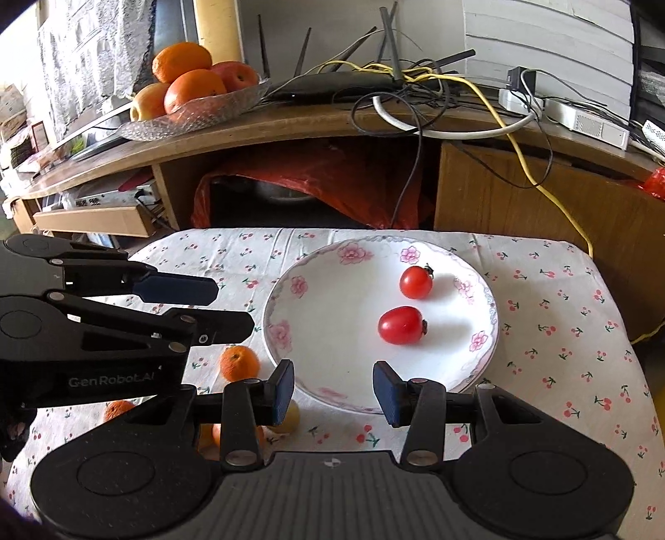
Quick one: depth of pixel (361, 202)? Somewhere near 16.8 inches.
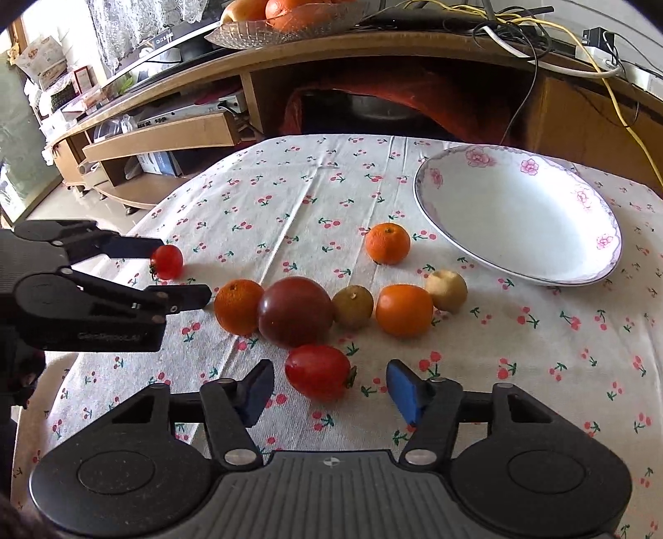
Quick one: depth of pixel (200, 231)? Somewhere near 10.7 inches.
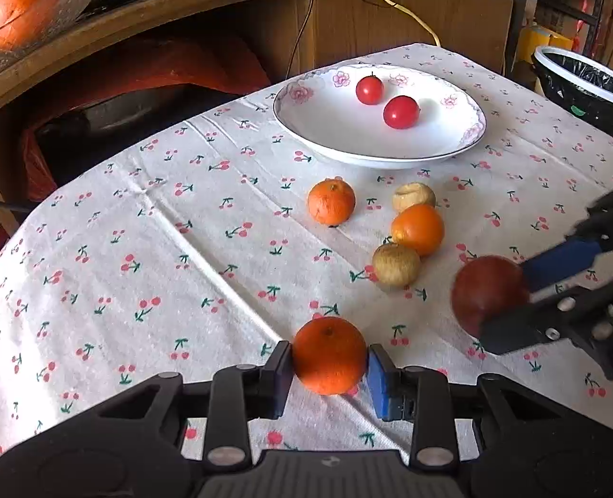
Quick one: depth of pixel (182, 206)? Somewhere near 9.9 inches.
